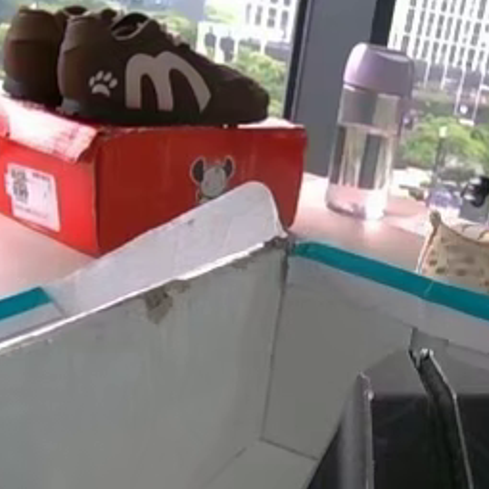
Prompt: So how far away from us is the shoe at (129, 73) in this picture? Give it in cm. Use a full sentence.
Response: The distance from the camera to the shoe at (129, 73) is 49.2 cm.

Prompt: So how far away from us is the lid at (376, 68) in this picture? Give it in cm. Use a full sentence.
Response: The distance from the camera to the lid at (376, 68) is 70.6 cm.

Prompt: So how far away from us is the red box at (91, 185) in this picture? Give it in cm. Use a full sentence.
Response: The distance from the camera to the red box at (91, 185) is 47.8 cm.

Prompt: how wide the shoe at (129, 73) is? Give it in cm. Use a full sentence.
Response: The shoe at (129, 73) measures 6.7 cm across.

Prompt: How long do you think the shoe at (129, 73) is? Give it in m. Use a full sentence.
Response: The longest measurement of the shoe at (129, 73) is around 0.124 m.

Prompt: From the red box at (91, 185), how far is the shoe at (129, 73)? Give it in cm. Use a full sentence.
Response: The red box at (91, 185) and the shoe at (129, 73) sit about 8.0 cm from each other.

